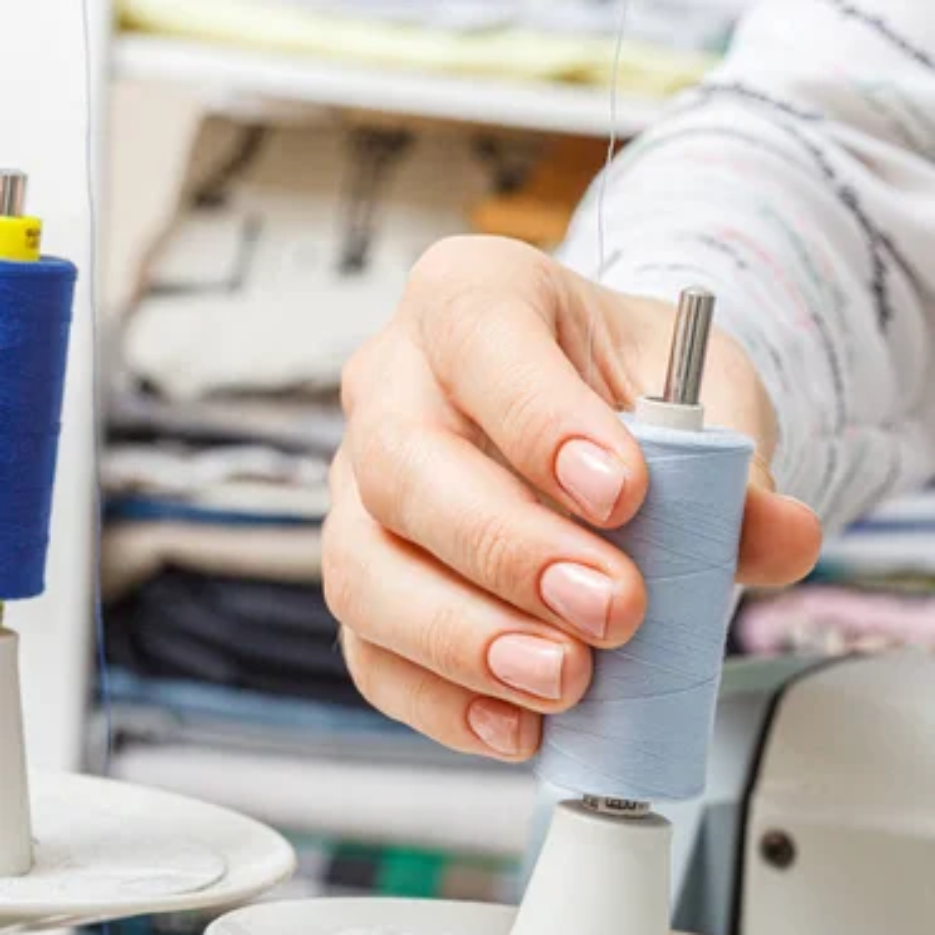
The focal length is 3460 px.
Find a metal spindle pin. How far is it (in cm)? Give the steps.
Pixel: (689, 348)
Endpoints: (679, 403), (699, 287)
Span in pixels = √((699 - 679)² + (403 - 287)²) = 118 px
Real span ≈ 2.6 cm
Depth = focal length × real span / span in pixels = 3460 × 2.6 / 118 = 76.2 cm
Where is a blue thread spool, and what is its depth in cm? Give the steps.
Pixel: (684, 604)
Endpoints: (629, 810), (710, 297)
Span in pixels = √((710 - 629)² + (810 - 297)²) = 519 px
Real span ≈ 11.5 cm
Depth = focal length × real span / span in pixels = 3460 × 11.5 / 519 = 76.7 cm
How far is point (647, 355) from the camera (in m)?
0.90
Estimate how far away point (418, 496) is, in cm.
79.5
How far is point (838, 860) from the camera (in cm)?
95.6
